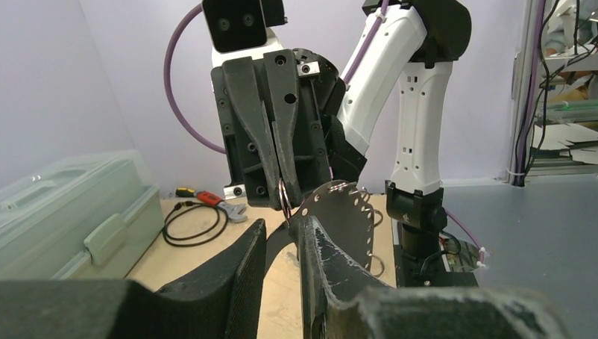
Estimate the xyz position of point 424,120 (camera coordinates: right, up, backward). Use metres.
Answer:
(0.178, 0.069, -0.450)

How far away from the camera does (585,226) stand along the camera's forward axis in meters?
0.59

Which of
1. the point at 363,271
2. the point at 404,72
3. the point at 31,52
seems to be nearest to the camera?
the point at 363,271

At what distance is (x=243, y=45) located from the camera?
0.24 m

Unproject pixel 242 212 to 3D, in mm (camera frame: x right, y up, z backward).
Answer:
(-143, -109, -819)

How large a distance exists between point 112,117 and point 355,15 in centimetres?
70.0

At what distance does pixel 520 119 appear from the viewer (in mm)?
690

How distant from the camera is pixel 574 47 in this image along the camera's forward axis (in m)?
0.67

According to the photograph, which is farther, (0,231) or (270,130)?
(0,231)

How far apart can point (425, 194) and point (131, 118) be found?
0.83 meters

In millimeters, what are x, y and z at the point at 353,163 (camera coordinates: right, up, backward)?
(59, 7, -347)

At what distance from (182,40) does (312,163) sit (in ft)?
2.38

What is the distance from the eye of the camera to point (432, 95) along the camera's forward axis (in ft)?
1.44

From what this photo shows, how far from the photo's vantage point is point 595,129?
95.2cm

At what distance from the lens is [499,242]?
0.58 metres

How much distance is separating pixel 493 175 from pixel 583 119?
57.3 cm

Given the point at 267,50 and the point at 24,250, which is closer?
the point at 267,50

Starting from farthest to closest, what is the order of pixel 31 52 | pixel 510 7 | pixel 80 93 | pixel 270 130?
pixel 80 93, pixel 31 52, pixel 510 7, pixel 270 130

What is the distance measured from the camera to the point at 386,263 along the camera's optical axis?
58.1cm

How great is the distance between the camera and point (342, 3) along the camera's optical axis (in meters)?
0.69

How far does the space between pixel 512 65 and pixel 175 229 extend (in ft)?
2.80

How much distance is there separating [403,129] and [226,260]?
43.1cm

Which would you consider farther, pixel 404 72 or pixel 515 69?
pixel 515 69
